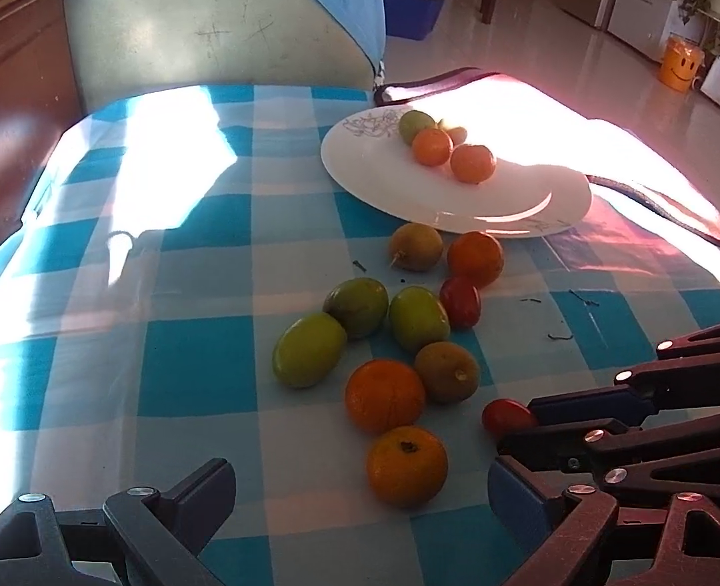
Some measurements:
Does point (385, 123) appear closer to the camera than point (119, 384) in this picture? Return a boolean. -> False
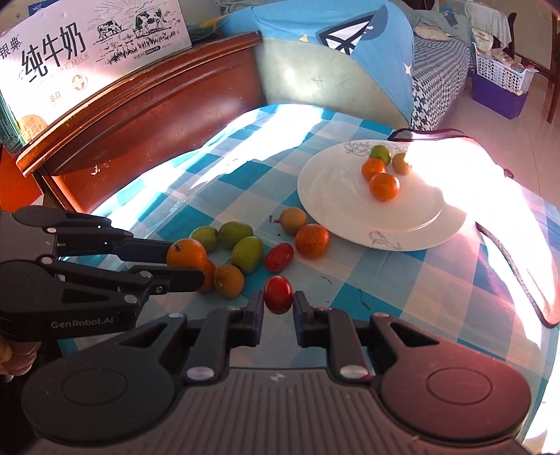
Does point (446, 282) appear closer to the camera than point (88, 221) in this picture? Return a boolean. -> False
